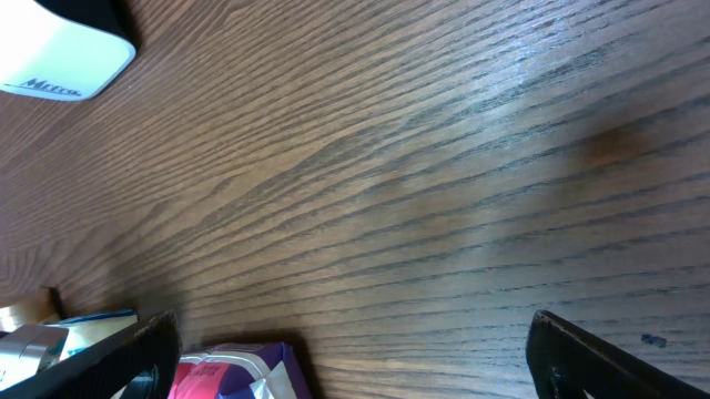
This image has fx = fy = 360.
The left/right displacement of the white scanner relative to the tool tip is 0.166 m to the left.
Along the tool axis, the white scanner sits beyond the tool tip by 0.151 m.
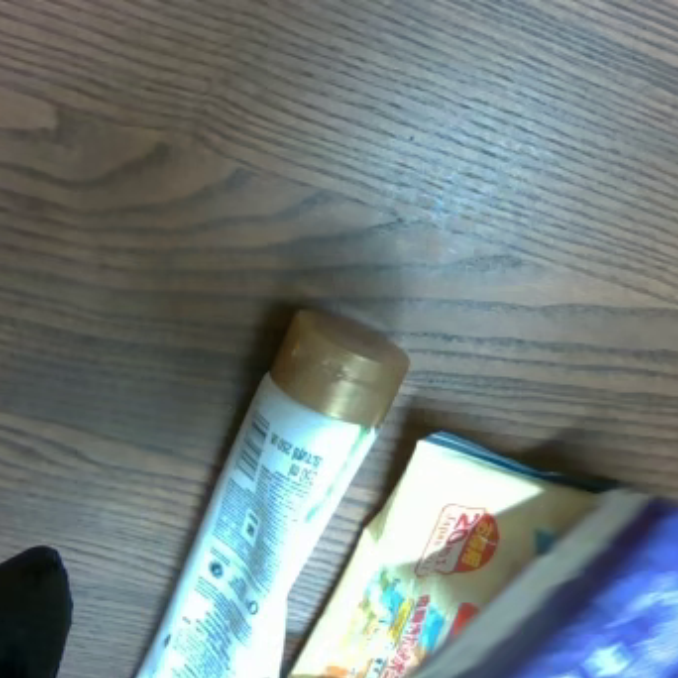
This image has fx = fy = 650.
The left/right displacement of the snack bag seen at <476, 514> relative to the tool tip is 0.035 m to the right.
Along the tool axis, the snack bag seen at <476, 514> sits beyond the tool tip by 0.152 m.
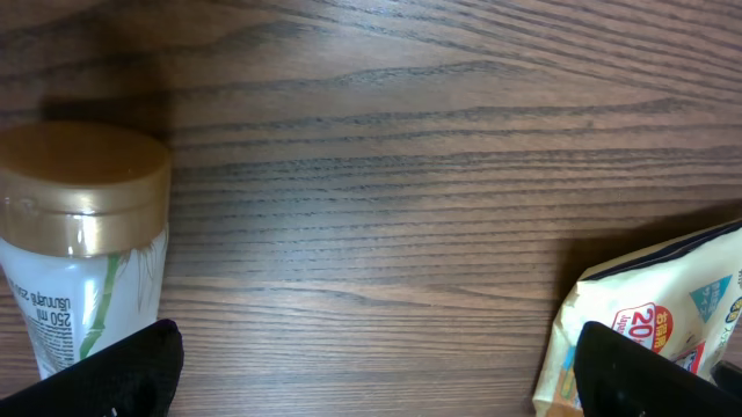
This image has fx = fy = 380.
The left/right displacement of the gold cap relative to the tool tip is 0.085 m to the left.
Along the tool axis, the gold cap sits beyond the tool tip by 0.034 m.
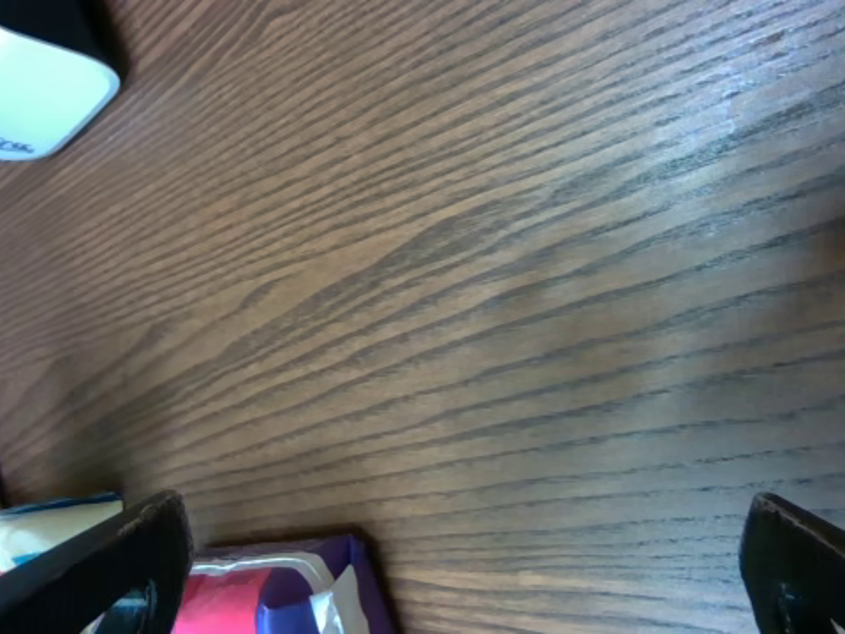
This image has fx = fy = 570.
The left/right displacement of the white scanner relative to the tool tip is 0.166 m to the left.
Along the tool axis, the white scanner sits beyond the tool tip by 0.151 m.
